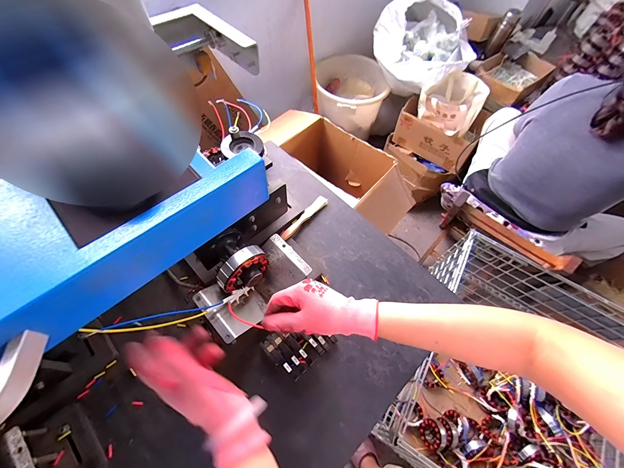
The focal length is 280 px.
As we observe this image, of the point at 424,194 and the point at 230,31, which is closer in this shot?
the point at 230,31

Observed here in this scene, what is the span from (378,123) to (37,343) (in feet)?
5.96

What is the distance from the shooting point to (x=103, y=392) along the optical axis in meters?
0.43

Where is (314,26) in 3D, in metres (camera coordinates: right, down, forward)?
(0.011, -0.990, 1.318)

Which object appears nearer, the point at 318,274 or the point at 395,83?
the point at 318,274

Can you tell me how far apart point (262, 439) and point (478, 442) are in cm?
98.0

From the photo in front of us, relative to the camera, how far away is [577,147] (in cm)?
72.0

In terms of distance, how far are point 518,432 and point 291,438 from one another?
87.8 cm

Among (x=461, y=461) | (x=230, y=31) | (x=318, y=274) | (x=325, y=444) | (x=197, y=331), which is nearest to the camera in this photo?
(x=197, y=331)

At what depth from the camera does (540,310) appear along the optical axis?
90.5 cm

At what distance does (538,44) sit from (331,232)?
5.330 feet

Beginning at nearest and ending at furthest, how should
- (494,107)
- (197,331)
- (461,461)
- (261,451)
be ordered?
1. (261,451)
2. (197,331)
3. (461,461)
4. (494,107)

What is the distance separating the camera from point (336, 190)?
1.11 m

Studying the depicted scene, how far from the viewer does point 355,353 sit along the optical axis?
48.3 cm

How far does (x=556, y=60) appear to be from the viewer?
1175 mm

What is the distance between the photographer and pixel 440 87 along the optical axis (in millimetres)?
1227

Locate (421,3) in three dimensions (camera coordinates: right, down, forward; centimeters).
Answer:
(47.3, -100.2, 120.0)

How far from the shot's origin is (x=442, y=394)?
1034mm

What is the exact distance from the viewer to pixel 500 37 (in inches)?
49.29

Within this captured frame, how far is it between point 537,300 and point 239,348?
932 mm

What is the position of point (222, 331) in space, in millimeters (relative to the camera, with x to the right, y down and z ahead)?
(-138, 150, 426)

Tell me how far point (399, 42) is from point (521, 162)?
2.577 feet
